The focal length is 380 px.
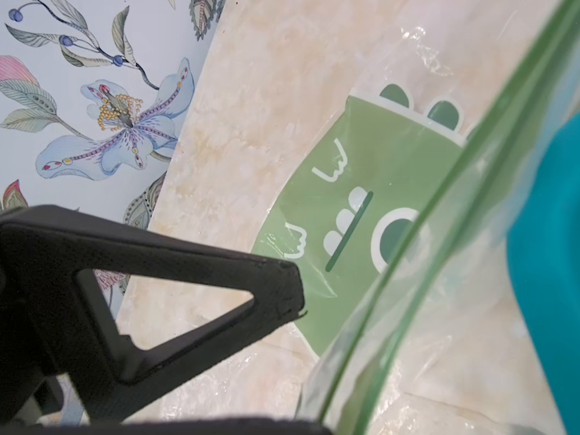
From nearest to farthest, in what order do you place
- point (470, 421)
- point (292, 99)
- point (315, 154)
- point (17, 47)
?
point (470, 421) < point (315, 154) < point (292, 99) < point (17, 47)

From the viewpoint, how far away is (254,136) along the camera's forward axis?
40.8 cm

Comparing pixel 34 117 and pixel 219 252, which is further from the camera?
pixel 34 117

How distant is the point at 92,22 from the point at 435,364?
55.1 cm

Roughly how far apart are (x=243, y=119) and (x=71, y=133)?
0.252 meters

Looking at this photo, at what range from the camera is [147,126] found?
0.589 metres

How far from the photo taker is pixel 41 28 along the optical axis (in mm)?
503

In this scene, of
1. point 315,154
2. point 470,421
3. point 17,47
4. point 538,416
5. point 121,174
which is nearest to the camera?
point 538,416

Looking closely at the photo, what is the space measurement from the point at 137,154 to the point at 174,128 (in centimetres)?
6.3

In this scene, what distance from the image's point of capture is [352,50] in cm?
32.2

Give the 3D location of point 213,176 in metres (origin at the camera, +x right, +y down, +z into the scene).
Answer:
(-0.083, -0.042, 0.451)

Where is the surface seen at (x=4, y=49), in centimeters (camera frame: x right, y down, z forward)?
(-31.4, -17.3, 49.1)

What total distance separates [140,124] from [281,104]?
282 millimetres

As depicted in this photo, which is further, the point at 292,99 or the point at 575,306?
the point at 292,99

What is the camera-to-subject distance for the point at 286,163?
1.147 ft

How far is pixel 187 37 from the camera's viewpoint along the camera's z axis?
596mm

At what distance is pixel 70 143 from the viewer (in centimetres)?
54.3

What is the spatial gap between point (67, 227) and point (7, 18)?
20.13 inches

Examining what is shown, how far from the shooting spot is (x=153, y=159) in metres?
0.601

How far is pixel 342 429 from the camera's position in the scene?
0.254ft

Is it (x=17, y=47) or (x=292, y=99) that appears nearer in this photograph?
(x=292, y=99)

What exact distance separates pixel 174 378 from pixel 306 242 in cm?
19.0

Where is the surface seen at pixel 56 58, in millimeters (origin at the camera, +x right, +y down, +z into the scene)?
(-275, -176, 517)
